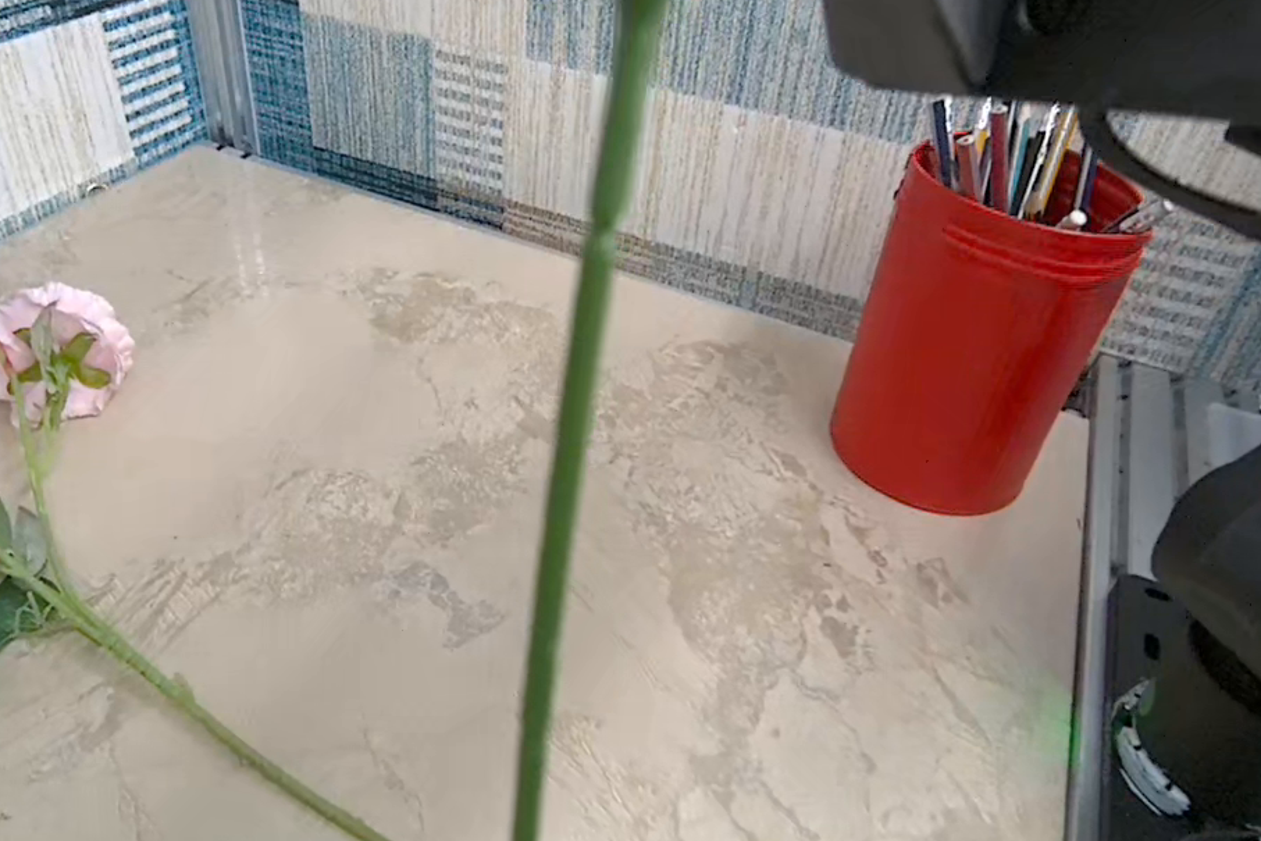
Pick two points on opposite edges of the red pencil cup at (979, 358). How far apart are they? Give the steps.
Physical span ~ 15.1 cm
Edges: (933, 512), (1022, 221)
Span in the image = sqrt((1022 - 933)**2 + (512 - 221)**2) = 304 px
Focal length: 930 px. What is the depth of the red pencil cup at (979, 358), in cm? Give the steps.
Distance = focal length * physical span / span in the image = 930 * 15.1 / 304 = 46.2 cm
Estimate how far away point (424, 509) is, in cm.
48.8
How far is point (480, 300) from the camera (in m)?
0.646
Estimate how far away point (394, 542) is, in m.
0.469
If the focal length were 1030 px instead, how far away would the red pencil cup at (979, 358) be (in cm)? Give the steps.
Distance = focal length * physical span / span in the image = 1030 * 15.1 / 304 = 51.2 cm
